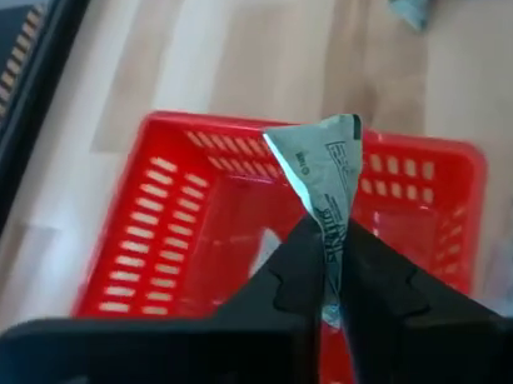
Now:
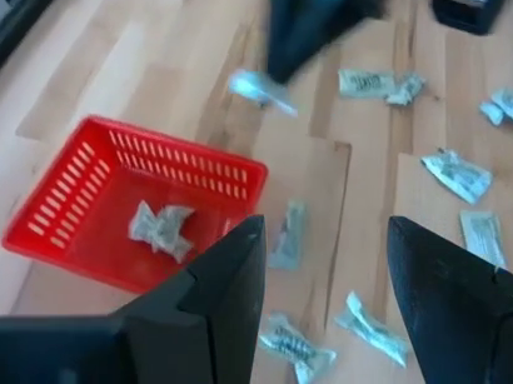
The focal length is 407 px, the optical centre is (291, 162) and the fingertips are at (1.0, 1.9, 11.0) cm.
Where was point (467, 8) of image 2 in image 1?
out of view
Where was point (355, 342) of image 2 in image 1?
out of view
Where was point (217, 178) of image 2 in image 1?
[373, 176]
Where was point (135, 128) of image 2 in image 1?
[221, 119]
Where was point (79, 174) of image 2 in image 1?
[159, 205]
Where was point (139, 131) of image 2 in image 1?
[228, 123]
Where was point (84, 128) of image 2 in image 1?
[148, 134]
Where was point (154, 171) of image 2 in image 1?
[271, 177]
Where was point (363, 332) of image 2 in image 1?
out of view
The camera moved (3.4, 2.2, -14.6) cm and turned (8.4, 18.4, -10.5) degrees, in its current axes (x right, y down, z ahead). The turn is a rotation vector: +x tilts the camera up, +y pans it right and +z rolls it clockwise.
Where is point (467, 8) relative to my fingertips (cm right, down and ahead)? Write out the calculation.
Same point in image 1: out of view, so can't triangulate
Estimated depth: about 21.2 cm
Right of the camera: about 9.3 cm
Down from the camera: about -8.2 cm
Offset = (right, down, depth) - fingertips = (9.3, -8.2, 21.2) - (1.0, 1.9, 11.0) = (8.3, -10.1, 10.2) cm
Between the fingers? no
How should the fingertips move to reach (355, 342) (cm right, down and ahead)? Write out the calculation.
Same point in image 1: out of view, so can't triangulate
Estimated depth: about 29.3 cm
Right of the camera = (x - centre x) * depth / focal length = (355 - 291) * 29.3 / 407 = 4.6 cm
Down from the camera = (y - centre y) * depth / focal length = (342 - 162) * 29.3 / 407 = 13.0 cm
Offset = (right, down, depth) - fingertips = (4.6, 13.0, 29.3) - (1.0, 1.9, 11.0) = (3.6, 11.1, 18.3) cm
Between the fingers? no
